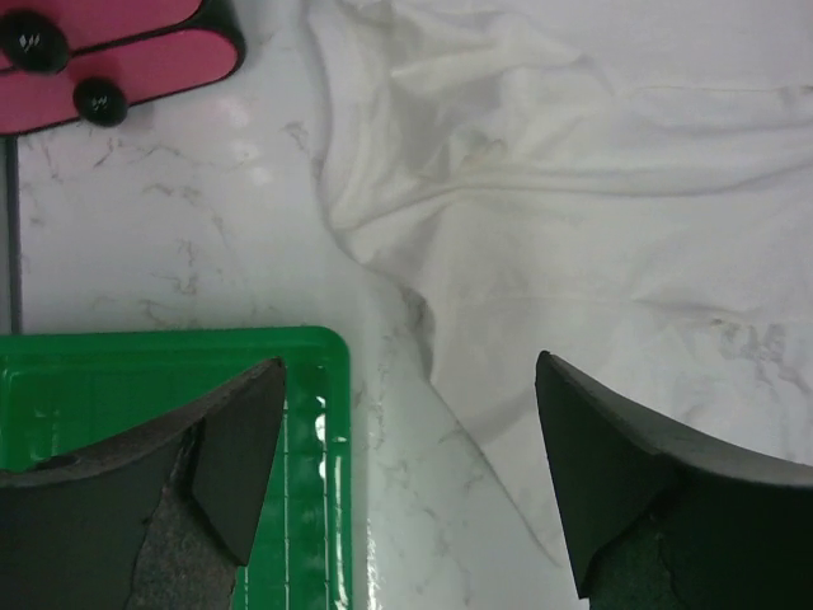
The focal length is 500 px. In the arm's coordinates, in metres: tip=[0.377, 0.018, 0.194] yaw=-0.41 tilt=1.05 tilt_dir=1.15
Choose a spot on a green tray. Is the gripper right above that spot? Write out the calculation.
Green tray: pixel (74, 390)
Spot straight below the gripper: (408, 382)
Gap right in the image ≈ -0.218 m
Gap up in the image ≈ -0.005 m
Image right, in the arm's axes = (cos(yaw), sin(yaw)) = (cos(-0.41), sin(-0.41)) = (0.917, -0.399)
Image up, in the arm's axes = (-sin(yaw), cos(yaw)) = (0.399, 0.917)
Move = gap right · image right + gap up · image up = -0.218 · (0.917, -0.399) + (-0.005) · (0.399, 0.917) = (-0.202, 0.082) m
New position = tip + move = (0.377, 0.018) + (-0.202, 0.082) = (0.175, 0.100) m
Length of the move = √((-0.202)² + 0.082²) = 0.218 m
Lined up (within 0.02 m)? 0.218 ≥ 0.02, so no
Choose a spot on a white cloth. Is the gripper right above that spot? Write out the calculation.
White cloth: pixel (582, 174)
Spot straight below the gripper: (408, 382)
Gap right in the image ≈ 0.125 m
Gap up in the image ≈ 0.144 m
Image right, in the arm's axes = (cos(yaw), sin(yaw)) = (cos(-0.41), sin(-0.41)) = (0.917, -0.399)
Image up, in the arm's axes = (-sin(yaw), cos(yaw)) = (0.399, 0.917)
Move = gap right · image right + gap up · image up = 0.125 · (0.917, -0.399) + 0.144 · (0.399, 0.917) = (0.172, 0.082) m
New position = tip + move = (0.377, 0.018) + (0.172, 0.082) = (0.549, 0.100) m
Length of the move = √(0.172² + 0.082²) = 0.191 m
Lined up (within 0.02 m)? 0.191 ≥ 0.02, so no
